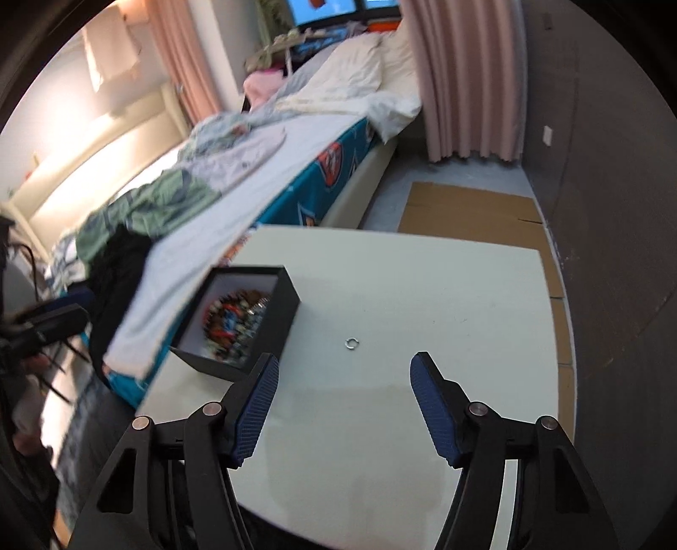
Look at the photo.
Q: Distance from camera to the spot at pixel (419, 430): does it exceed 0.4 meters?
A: No.
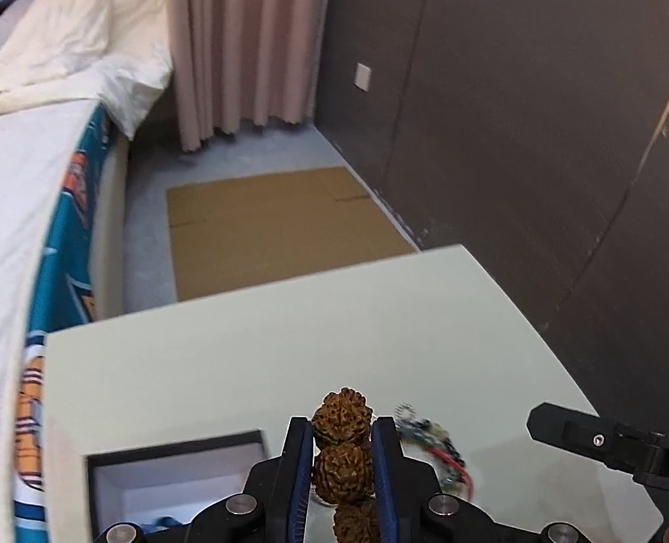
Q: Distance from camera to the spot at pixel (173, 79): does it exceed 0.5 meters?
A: Yes.
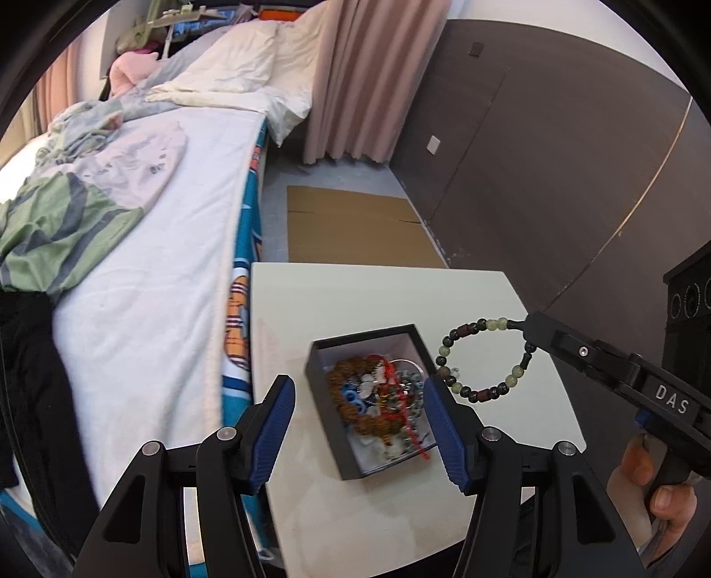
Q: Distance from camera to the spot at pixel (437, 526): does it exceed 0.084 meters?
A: Yes.
